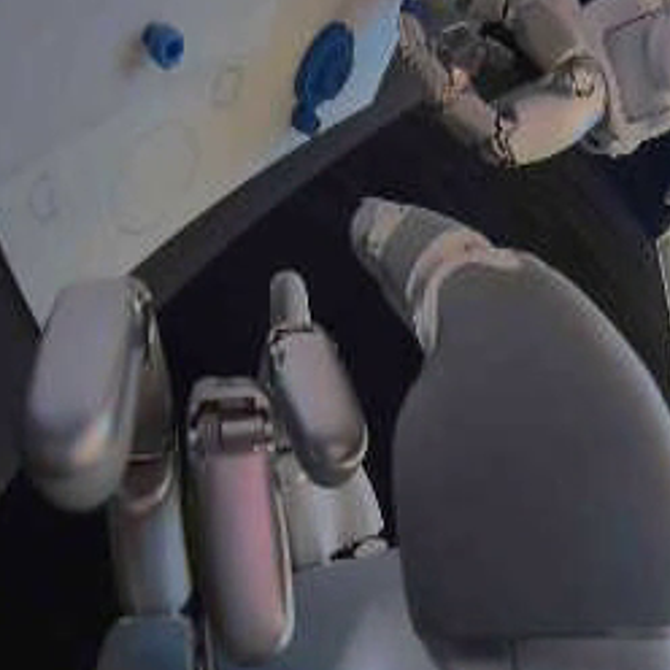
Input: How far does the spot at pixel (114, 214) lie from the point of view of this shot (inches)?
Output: Approximately 7.2 inches
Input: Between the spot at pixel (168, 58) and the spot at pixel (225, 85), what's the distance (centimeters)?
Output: Approximately 7.9 centimeters
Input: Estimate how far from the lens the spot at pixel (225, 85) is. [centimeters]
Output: Approximately 19.6 centimeters
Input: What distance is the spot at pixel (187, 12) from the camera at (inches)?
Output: Approximately 5.3 inches
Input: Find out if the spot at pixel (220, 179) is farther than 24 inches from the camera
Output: No
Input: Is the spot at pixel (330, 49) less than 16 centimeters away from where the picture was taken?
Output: No
